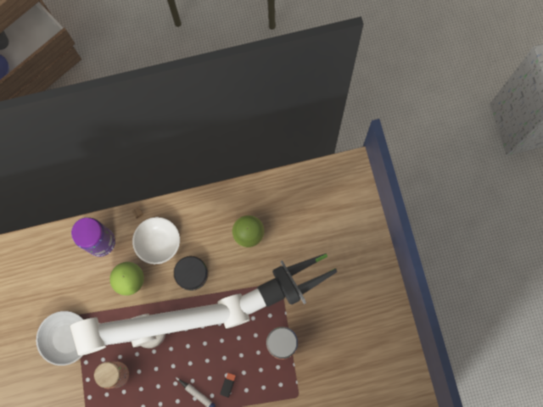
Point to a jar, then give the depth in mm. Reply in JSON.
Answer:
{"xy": [92, 236], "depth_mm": 1814}

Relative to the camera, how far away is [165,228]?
1960 millimetres

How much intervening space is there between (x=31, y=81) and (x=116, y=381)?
1.537m

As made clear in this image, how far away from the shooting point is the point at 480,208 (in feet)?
9.570

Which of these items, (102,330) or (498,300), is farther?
(498,300)

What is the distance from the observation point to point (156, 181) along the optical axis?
2.590 m

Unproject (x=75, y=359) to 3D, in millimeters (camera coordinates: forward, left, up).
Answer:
(1876, 480, -380)

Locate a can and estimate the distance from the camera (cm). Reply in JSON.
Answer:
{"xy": [190, 273], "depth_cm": 190.8}

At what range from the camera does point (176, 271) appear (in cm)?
191.0

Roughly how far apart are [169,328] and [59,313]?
15.76 inches

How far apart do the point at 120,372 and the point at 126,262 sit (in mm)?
269

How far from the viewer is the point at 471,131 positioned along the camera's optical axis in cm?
298.2

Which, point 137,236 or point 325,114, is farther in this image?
point 325,114

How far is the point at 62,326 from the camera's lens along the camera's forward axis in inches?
75.46

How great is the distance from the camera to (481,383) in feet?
9.120

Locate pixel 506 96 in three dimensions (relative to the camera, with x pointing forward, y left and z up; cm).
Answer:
(279.7, -85.8, 39.1)

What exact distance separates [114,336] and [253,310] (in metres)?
0.317

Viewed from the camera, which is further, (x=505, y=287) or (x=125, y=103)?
(x=505, y=287)

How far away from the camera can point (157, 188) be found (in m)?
2.675
